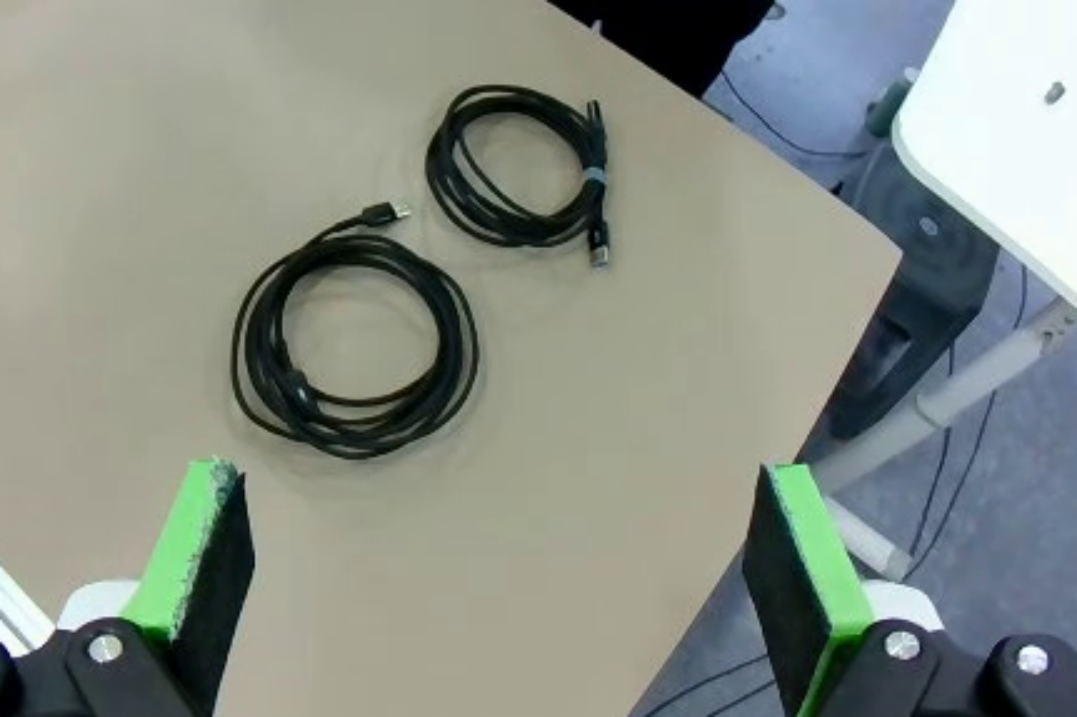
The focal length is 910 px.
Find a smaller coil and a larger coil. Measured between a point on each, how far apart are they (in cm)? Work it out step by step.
Smaller coil: at (590, 188), depth ~ 63.4 cm
Larger coil: at (261, 348), depth ~ 54.9 cm
Difference in the image plane ~ 23.9 cm
Depth difference = 63.4 - 54.9 = 8.5 cm
Total distance = sqrt(difference in the image plane**2 + depth difference**2) = sqrt(23.9**2 + 8.5**2) = 25.4 cm
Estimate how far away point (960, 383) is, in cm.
101.9
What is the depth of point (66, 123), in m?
0.628
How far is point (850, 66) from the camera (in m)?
2.025
